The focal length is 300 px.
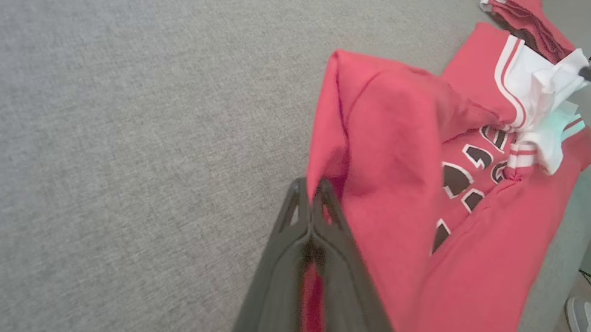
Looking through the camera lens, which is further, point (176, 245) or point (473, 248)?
point (473, 248)

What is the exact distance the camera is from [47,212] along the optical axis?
11.5 cm

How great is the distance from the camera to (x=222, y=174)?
14.5 cm

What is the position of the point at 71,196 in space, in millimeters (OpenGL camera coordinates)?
(-90, -12, -120)

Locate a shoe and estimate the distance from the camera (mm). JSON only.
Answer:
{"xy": [588, 323], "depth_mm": 660}

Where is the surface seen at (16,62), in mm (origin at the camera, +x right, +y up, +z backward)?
(-132, 49, -138)

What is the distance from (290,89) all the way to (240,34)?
2.04 inches

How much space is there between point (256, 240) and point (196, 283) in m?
0.030

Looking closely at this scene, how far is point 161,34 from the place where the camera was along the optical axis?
0.174 metres

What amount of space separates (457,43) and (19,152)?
0.367 m

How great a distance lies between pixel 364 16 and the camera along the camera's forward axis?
0.259m

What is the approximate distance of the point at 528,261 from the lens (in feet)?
0.610

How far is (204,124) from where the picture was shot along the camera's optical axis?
15.5 centimetres

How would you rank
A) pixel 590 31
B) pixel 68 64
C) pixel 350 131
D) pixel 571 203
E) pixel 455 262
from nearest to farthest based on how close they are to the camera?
pixel 350 131, pixel 68 64, pixel 455 262, pixel 571 203, pixel 590 31

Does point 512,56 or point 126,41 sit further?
point 512,56

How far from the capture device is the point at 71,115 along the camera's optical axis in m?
0.135

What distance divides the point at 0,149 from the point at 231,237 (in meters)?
0.100

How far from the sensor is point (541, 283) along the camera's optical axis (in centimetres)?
21.4
